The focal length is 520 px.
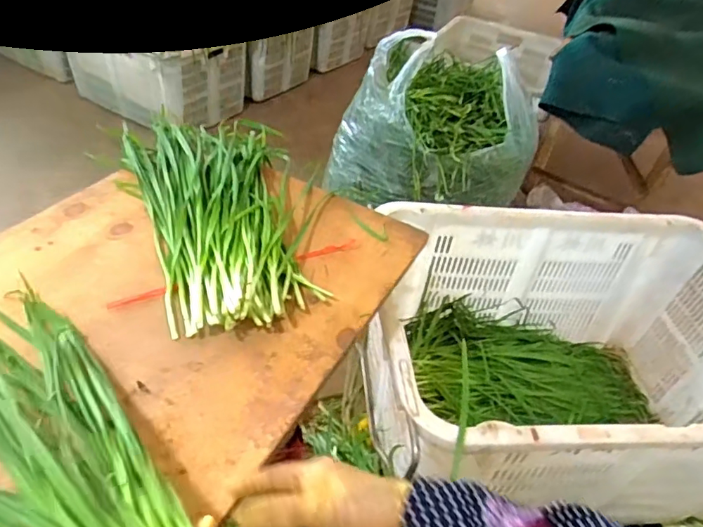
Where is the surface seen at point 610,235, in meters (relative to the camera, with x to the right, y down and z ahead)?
(0.495, -0.053, 1.003)

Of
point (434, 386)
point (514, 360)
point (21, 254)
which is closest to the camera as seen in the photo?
point (21, 254)

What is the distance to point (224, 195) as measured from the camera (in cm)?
70.1

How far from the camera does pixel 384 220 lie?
774 mm

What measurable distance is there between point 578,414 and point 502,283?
0.293 meters

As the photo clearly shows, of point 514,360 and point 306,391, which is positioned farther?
point 514,360

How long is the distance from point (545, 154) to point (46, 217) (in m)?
1.644

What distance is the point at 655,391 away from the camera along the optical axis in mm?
1106

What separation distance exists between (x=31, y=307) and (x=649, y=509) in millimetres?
996

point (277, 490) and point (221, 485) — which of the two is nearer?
point (277, 490)

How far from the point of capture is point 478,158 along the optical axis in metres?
1.345

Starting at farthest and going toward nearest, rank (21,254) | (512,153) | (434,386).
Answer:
1. (512,153)
2. (434,386)
3. (21,254)

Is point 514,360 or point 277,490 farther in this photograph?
point 514,360

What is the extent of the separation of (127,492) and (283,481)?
0.113m

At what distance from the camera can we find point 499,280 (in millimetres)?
1056

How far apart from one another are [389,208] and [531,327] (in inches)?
18.35

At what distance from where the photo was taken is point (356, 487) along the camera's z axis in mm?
365

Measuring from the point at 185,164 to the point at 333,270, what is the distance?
10.99 inches

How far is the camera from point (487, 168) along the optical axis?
53.96 inches

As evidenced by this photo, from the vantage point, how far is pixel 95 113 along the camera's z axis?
6.876 feet

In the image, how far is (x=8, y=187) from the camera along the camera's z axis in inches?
67.13

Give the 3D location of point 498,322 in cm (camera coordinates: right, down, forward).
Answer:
(31.2, 12.7, 111.7)

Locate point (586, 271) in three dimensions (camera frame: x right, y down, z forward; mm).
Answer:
(481, 17, 1074)
